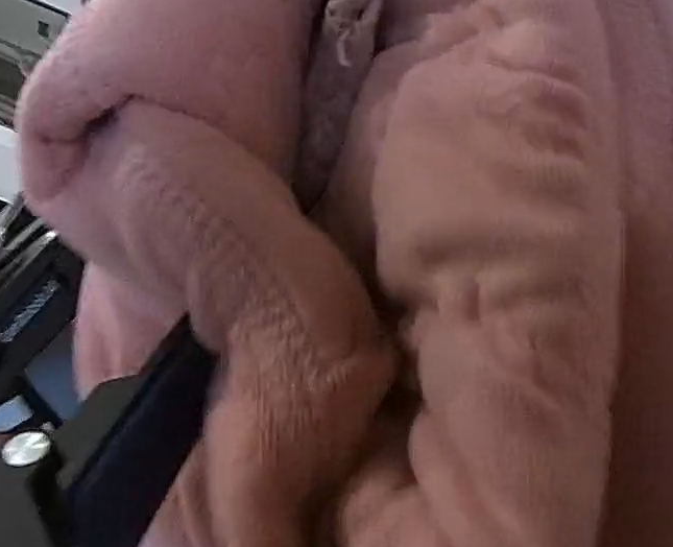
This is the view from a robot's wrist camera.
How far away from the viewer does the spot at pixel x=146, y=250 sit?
3.7 inches.
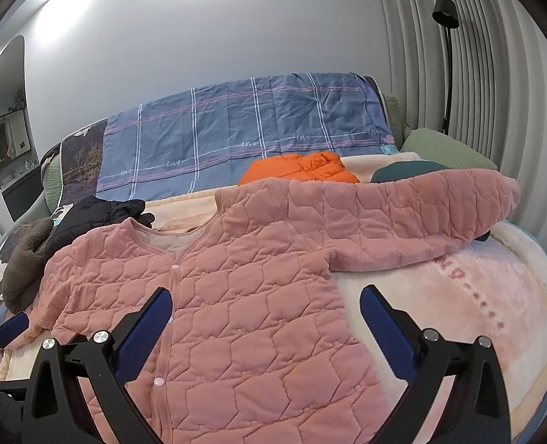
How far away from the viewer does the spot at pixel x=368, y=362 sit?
6.9 inches.
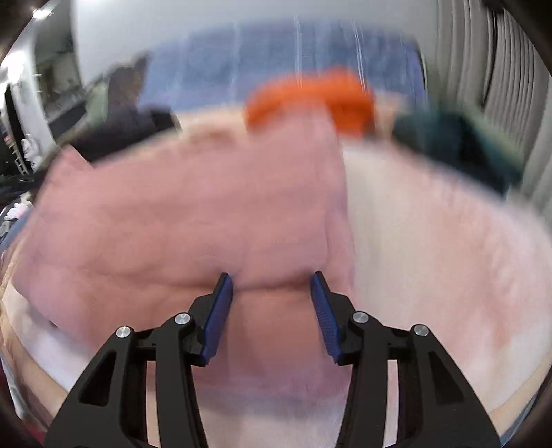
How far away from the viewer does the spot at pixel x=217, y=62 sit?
33.0 inches.
